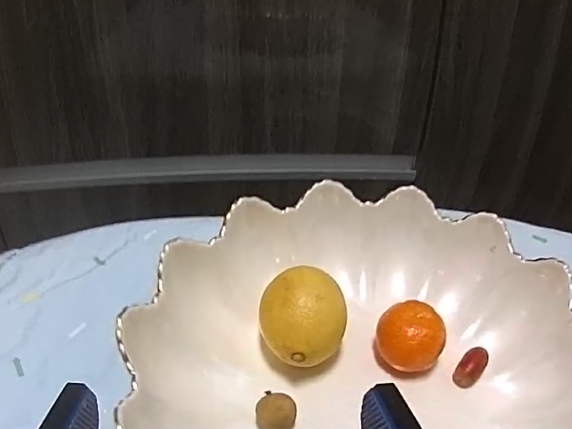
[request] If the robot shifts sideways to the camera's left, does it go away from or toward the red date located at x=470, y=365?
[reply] away from
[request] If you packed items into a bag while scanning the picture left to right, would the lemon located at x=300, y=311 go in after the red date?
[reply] no
